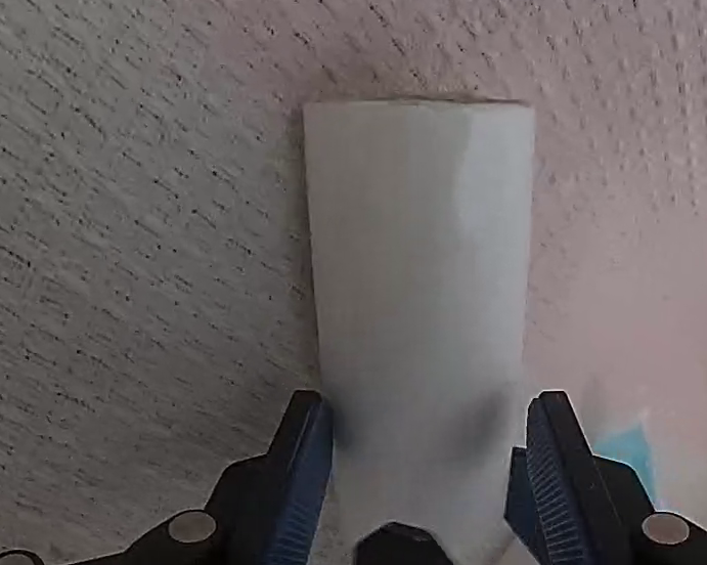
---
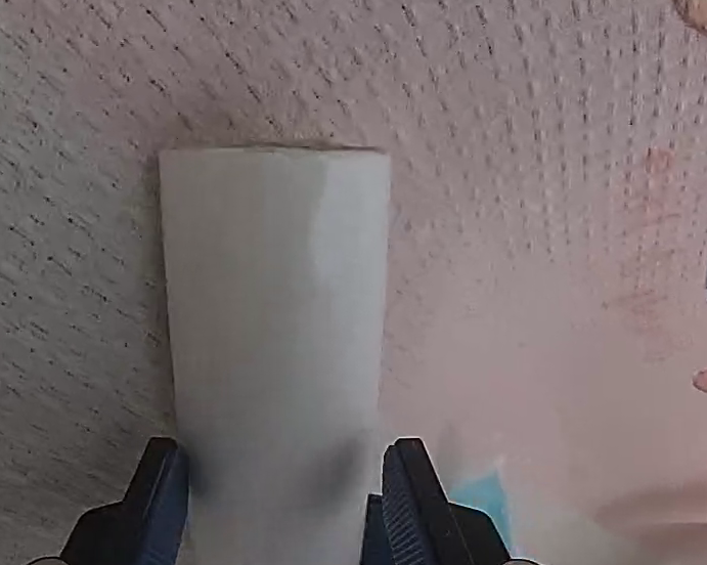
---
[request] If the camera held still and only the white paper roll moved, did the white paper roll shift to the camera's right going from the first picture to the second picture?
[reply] no
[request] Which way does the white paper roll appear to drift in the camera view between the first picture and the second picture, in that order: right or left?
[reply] left
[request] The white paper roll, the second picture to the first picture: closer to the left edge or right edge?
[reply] right edge
